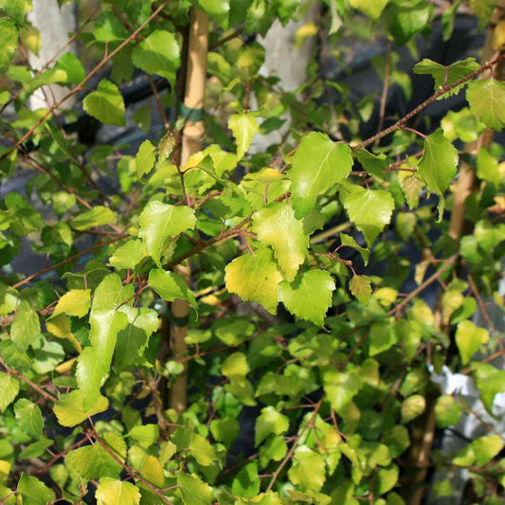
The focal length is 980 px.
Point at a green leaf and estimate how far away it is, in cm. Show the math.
Pixel: (316, 170)
Edges: (295, 212), (333, 141)
Size in pixels = sqrt((333 - 295)^2 + (212 - 141)^2) = 81 px
Real size ≈ 4.8 cm
Depth = focal length * real size / size in pixels = 980 * 4.8 / 81 = 58.1 cm
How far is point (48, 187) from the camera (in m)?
0.930
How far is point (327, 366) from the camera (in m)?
0.870
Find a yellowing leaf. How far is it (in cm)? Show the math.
Pixel: (282, 236)
Edges: (268, 205), (297, 269)
Size in pixels = sqrt((297 - 268)^2 + (269 - 205)^2) = 70 px
Real size ≈ 4.3 cm
Depth = focal length * real size / size in pixels = 980 * 4.3 / 70 = 60.2 cm
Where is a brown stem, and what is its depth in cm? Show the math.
Pixel: (295, 445)
Edges: (265, 492), (325, 395)
Size in pixels = sqrt((325 - 265)^2 + (492 - 395)^2) = 114 px
Real size ≈ 9.4 cm
Depth = focal length * real size / size in pixels = 980 * 9.4 / 114 = 80.8 cm
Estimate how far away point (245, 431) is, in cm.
116.4
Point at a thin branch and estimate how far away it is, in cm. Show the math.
Pixel: (424, 284)
Edges: (387, 315), (458, 255)
Size in pixels = sqrt((458 - 387)^2 + (315 - 255)^2) = 93 px
Real size ≈ 9.1 cm
Depth = focal length * real size / size in pixels = 980 * 9.1 / 93 = 95.9 cm
